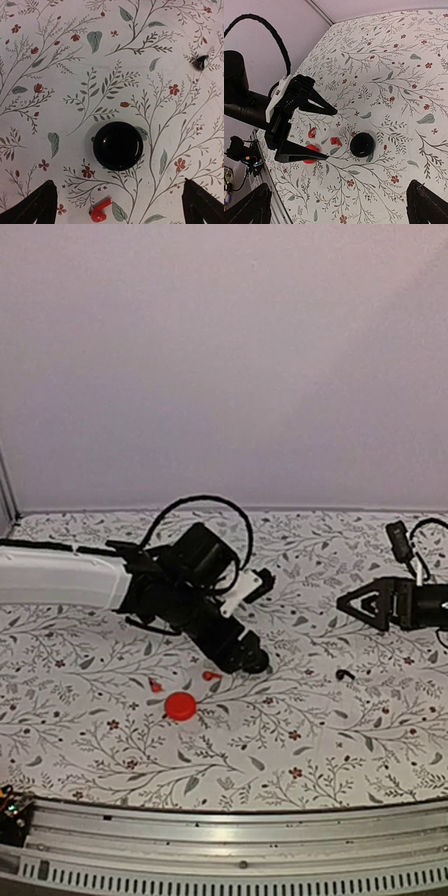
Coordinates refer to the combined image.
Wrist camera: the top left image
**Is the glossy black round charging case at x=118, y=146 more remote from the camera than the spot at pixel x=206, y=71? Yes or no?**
No.

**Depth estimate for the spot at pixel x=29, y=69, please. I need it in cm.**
Estimated at 17.5 cm.

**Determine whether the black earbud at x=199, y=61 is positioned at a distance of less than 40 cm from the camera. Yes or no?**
Yes.

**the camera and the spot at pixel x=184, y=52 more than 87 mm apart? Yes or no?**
Yes.

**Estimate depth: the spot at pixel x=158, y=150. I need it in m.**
Estimated at 0.166 m.

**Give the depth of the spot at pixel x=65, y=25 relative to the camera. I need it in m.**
The camera is 0.186 m from the spot at pixel x=65, y=25.

